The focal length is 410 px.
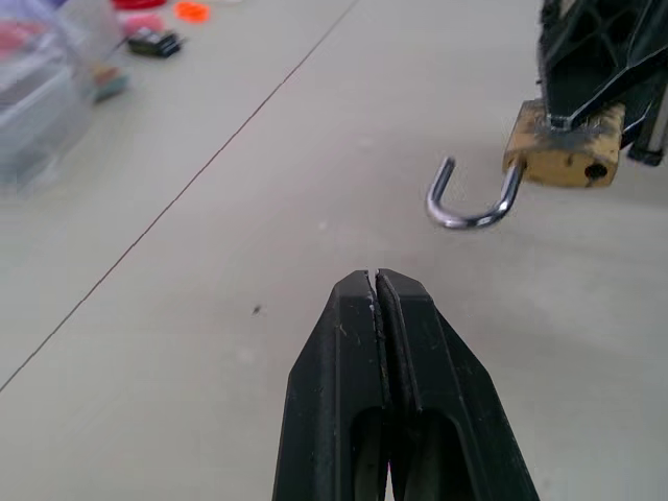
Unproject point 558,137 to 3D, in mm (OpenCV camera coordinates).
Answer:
(54, -28, 98)

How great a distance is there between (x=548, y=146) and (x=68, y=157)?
32.7 centimetres

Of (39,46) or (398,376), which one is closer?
(398,376)

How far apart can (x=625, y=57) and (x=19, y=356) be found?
259 millimetres

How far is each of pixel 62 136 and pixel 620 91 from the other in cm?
34.2

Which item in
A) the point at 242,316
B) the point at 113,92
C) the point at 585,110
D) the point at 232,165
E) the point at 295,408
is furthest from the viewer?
the point at 113,92

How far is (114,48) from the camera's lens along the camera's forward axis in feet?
1.308

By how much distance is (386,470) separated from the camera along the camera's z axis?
0.064m

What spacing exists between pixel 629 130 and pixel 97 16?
0.436 m

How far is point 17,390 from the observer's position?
0.182 metres

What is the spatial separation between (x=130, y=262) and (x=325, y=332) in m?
0.199

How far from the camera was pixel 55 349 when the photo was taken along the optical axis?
0.196m

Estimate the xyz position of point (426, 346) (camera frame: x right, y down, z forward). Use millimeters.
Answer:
(15, 15, 66)

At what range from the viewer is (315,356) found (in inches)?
2.61

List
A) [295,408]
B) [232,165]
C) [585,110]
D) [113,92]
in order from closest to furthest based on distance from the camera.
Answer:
[295,408], [585,110], [232,165], [113,92]

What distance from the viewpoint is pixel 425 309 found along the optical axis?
0.241 ft

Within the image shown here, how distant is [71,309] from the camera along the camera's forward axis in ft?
0.694

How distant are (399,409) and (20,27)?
389 millimetres

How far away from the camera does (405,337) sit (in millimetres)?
67

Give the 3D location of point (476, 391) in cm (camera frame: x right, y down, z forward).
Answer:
(2.2, 2.1, 6.2)

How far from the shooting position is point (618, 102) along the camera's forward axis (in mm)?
99

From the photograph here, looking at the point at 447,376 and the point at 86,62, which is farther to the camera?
the point at 86,62

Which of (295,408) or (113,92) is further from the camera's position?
(113,92)
